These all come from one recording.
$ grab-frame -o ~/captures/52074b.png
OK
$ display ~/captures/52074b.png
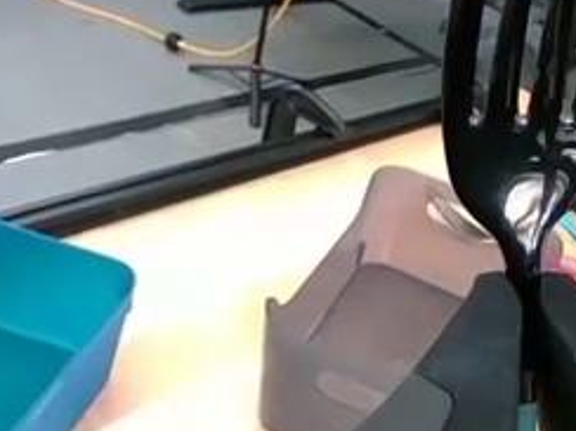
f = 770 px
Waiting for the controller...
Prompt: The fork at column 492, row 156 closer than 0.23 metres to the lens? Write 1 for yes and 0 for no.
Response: 1

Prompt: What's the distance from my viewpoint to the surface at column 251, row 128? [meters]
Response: 2.49 metres

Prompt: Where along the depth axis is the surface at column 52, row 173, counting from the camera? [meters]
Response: 2.11 metres

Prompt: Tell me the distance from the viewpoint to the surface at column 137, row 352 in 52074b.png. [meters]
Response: 0.47 metres

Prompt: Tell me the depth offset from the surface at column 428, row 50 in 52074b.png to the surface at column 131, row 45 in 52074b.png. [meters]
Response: -0.45 metres

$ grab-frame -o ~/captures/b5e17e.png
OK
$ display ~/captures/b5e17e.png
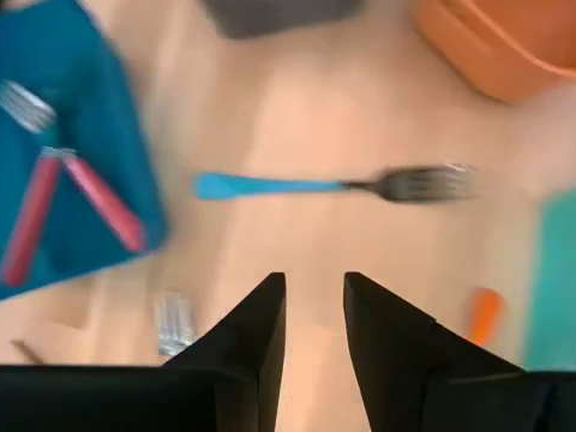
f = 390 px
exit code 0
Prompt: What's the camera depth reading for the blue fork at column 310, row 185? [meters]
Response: 0.30 metres

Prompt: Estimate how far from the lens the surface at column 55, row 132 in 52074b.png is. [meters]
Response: 2.26 metres

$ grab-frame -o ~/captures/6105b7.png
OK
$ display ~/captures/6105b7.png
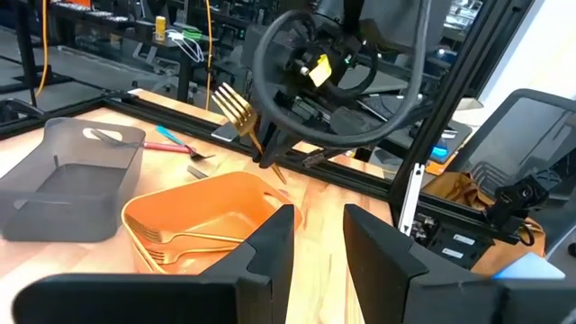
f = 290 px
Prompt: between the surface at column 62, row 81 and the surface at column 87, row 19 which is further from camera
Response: the surface at column 62, row 81

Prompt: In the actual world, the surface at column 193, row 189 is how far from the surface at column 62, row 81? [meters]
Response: 3.28 metres

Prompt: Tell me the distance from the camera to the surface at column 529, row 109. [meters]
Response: 1.08 metres

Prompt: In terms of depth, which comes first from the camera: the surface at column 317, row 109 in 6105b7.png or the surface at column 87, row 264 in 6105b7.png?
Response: the surface at column 317, row 109 in 6105b7.png

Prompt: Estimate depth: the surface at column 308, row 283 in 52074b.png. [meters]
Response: 0.46 metres

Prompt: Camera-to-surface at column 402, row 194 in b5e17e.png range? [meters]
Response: 0.29 metres

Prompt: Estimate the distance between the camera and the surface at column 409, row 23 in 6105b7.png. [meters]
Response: 0.20 metres

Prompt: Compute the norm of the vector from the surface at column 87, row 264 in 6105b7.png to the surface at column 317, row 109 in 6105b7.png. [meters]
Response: 0.33 metres

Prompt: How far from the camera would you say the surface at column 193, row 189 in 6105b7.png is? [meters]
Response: 0.41 metres

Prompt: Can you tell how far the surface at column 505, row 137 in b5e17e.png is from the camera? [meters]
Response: 0.29 metres

